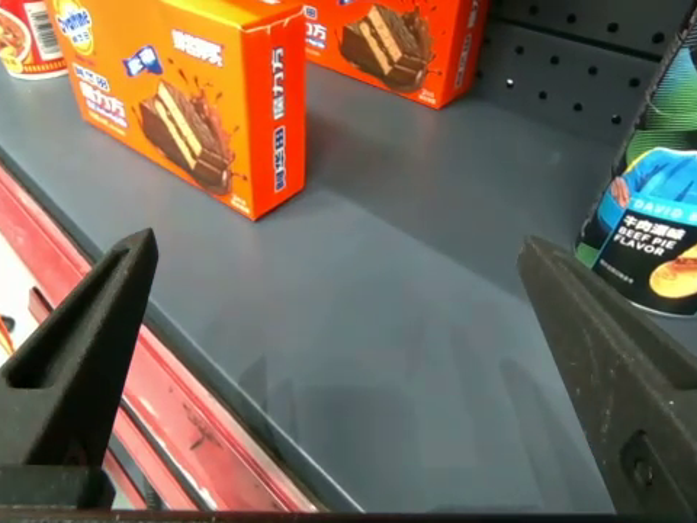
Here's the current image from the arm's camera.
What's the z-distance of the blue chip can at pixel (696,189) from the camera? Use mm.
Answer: 196
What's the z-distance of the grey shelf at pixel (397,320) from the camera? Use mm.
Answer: 234
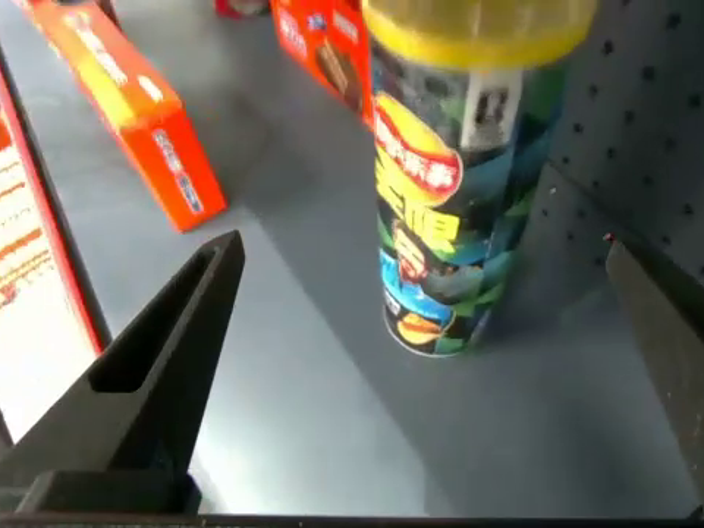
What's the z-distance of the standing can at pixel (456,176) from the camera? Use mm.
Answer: 165
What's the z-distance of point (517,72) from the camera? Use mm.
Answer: 134
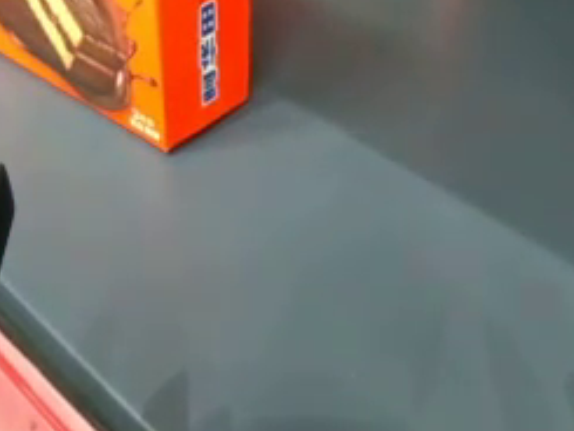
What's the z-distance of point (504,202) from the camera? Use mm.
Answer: 265
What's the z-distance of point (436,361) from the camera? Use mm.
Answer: 221
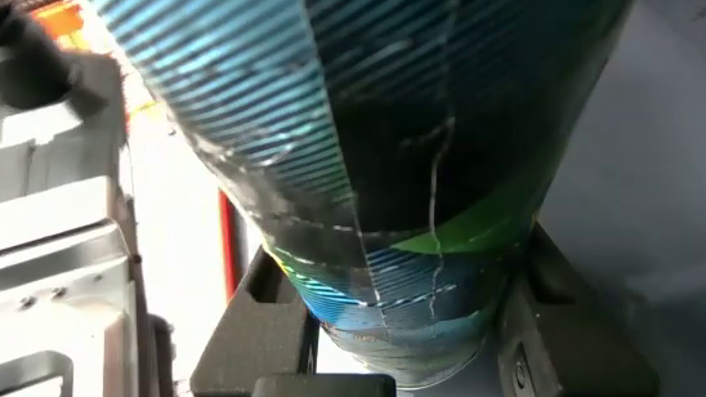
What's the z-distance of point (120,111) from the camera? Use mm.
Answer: 479
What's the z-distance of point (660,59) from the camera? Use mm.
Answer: 264
